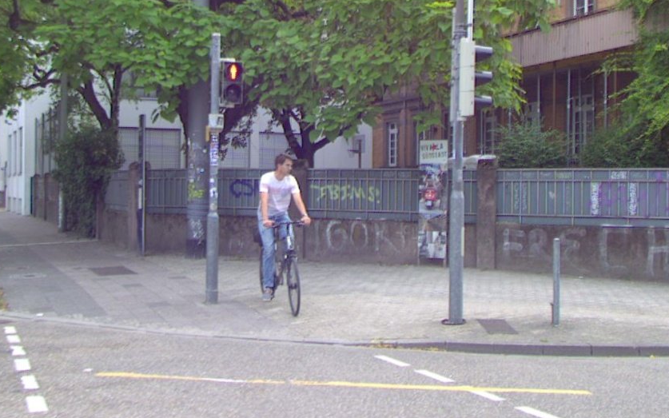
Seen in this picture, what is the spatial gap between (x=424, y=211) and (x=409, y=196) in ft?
1.92

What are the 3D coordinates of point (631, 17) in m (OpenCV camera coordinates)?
(9.05, -5.68, 25.14)

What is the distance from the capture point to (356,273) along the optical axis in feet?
43.1

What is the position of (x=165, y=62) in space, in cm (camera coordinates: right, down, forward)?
(-309, -257, 1420)

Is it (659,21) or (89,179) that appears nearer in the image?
(89,179)

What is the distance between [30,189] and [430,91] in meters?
28.5

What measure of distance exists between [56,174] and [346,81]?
1201 centimetres

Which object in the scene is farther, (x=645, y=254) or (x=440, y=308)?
(x=645, y=254)

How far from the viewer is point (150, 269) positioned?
13.8 m

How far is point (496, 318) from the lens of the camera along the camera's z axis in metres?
9.60

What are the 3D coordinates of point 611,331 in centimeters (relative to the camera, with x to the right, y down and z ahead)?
(301, 129, 907)

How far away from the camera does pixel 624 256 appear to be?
13457 millimetres

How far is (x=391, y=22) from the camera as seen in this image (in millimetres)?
14978

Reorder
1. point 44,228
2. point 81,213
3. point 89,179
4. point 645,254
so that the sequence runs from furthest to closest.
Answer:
point 44,228
point 81,213
point 89,179
point 645,254

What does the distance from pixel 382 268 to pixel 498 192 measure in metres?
2.38

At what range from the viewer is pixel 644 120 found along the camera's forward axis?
22.8 meters

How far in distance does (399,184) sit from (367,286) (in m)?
3.42

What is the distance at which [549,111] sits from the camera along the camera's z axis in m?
32.6

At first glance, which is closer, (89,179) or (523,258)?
(523,258)

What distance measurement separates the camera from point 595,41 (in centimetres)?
2652

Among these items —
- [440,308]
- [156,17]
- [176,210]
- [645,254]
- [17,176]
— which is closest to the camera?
[440,308]

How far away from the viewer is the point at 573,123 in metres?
28.3

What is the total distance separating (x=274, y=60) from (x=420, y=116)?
9.46 ft
